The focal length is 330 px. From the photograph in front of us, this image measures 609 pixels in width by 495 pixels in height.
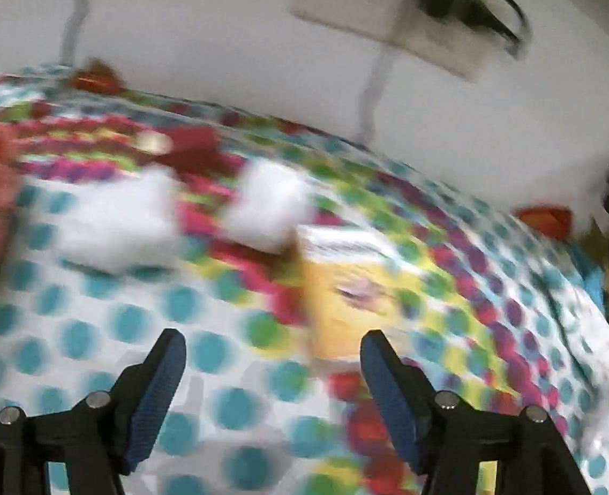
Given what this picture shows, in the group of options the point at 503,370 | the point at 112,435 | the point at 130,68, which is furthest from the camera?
the point at 130,68

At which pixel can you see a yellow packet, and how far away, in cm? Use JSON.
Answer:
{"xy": [347, 293], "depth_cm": 18.2}

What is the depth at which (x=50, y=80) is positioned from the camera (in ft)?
0.889

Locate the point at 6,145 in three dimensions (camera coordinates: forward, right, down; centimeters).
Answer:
(17.5, -23.9, -8.4)

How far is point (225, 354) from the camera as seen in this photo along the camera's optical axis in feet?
0.574

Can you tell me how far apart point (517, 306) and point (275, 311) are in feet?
0.721

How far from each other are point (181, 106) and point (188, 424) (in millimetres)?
304

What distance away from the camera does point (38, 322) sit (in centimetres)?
14.8

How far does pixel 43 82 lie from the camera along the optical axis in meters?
0.265

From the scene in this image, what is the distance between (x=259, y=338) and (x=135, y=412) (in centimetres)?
12.2

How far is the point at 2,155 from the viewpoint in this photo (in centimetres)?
17.5

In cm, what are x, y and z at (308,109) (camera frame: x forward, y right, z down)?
(31.6, 0.6, -14.1)

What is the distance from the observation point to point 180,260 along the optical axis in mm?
204

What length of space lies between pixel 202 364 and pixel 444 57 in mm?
303

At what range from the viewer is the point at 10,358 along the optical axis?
129mm

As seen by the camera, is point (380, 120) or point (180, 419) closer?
point (180, 419)

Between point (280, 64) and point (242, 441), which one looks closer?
point (242, 441)

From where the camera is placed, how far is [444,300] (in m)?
0.237
